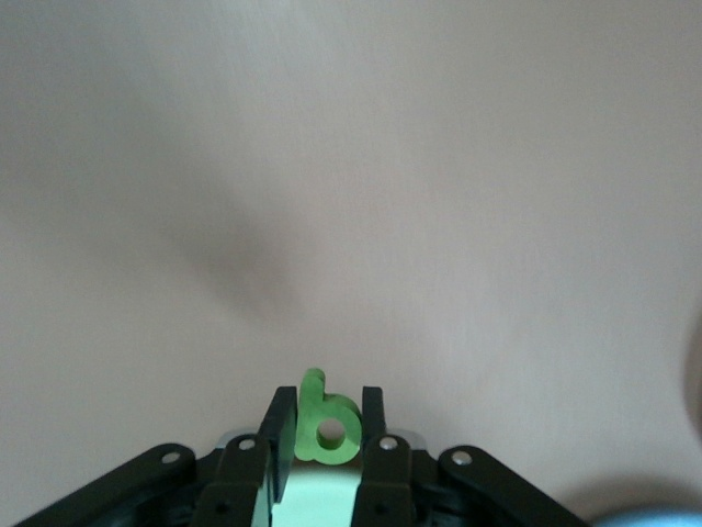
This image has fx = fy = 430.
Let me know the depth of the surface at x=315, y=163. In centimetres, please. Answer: 22.2 centimetres
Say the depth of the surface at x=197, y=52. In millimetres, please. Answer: 208 millimetres
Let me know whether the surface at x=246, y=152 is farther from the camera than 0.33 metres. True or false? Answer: false
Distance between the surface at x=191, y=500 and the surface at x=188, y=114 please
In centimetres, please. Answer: 17.7 centimetres
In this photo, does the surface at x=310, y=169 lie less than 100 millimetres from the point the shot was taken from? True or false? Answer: false
